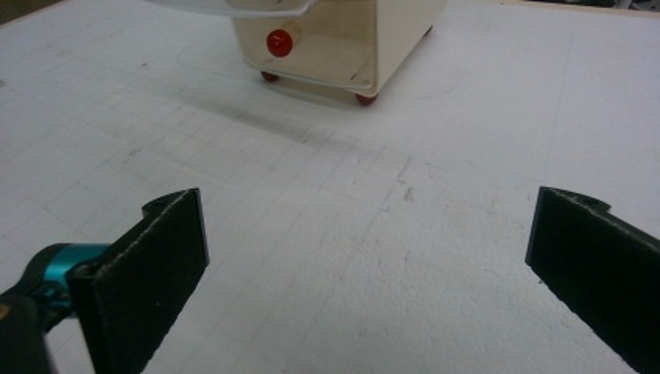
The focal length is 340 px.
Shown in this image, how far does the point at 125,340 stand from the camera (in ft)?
0.197

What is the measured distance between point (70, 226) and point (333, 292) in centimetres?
16.7

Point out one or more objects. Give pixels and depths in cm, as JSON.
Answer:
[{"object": "box", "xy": [389, 30], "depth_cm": 21.7}]

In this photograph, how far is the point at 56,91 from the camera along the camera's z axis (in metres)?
0.324

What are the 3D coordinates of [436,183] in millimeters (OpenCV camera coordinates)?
(63, -2, 199)

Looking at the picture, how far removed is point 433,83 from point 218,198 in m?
0.186

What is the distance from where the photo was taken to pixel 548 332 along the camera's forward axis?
0.139 m

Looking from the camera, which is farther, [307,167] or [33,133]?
[33,133]

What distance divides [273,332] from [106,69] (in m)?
0.337

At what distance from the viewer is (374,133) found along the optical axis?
23.5 cm

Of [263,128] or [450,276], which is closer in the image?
[450,276]

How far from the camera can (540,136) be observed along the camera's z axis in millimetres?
217

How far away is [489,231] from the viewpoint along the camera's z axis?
0.174 m

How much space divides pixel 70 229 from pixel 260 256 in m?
0.123

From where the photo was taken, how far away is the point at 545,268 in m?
0.086

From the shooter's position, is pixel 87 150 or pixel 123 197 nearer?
pixel 123 197

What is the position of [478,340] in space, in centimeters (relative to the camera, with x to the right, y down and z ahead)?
(6.2, 6.4, 13.9)

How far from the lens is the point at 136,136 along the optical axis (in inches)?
10.24
